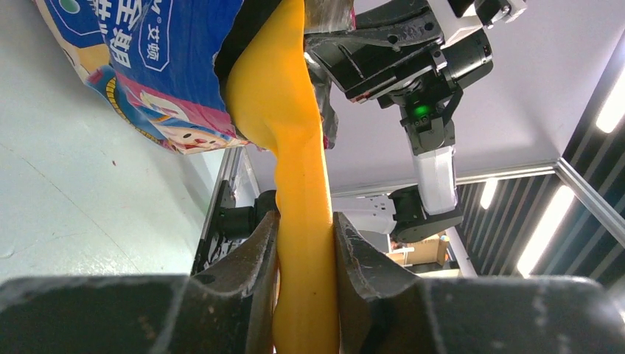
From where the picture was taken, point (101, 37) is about 0.249 meters away.
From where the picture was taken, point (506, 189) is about 3.117 meters away.
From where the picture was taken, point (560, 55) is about 0.736 meters away.
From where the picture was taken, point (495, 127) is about 0.862 meters away.
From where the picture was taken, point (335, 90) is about 0.777 meters away.
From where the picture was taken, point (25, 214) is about 0.240 meters away.
